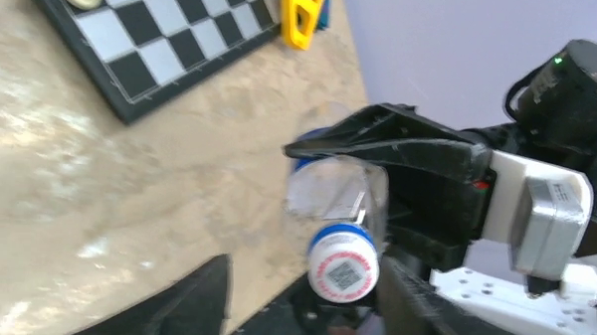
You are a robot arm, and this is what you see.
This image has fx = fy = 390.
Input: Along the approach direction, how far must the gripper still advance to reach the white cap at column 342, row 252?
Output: Still 0.010 m.
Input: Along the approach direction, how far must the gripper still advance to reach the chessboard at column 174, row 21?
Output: Still 0.297 m.
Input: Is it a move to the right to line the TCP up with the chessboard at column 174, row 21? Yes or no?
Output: No.
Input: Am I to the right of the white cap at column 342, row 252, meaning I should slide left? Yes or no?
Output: No.
